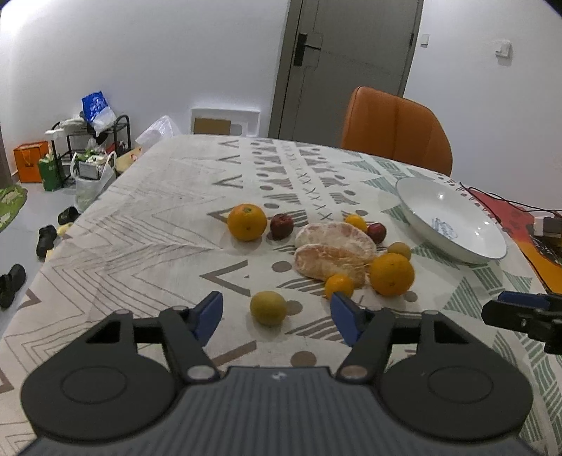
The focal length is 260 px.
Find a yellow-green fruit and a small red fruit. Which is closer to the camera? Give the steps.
Yellow-green fruit: pixel (268, 306), depth ≈ 18.4 cm
Small red fruit: pixel (281, 225), depth ≈ 26.9 cm
Comparison: 18.4 < 26.9
Answer: yellow-green fruit
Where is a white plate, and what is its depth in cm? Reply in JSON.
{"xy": [449, 220], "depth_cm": 37.2}
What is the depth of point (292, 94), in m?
1.526
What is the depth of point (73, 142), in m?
1.465
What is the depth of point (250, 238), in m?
0.258
